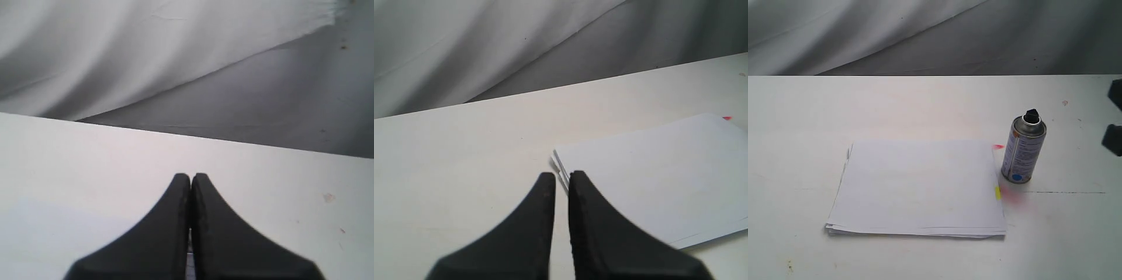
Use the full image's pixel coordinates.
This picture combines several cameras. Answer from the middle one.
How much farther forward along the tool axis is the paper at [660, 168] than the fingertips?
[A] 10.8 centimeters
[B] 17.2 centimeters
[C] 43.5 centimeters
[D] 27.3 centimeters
[D] 27.3 centimeters
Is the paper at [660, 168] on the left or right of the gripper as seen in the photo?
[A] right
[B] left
[A] right
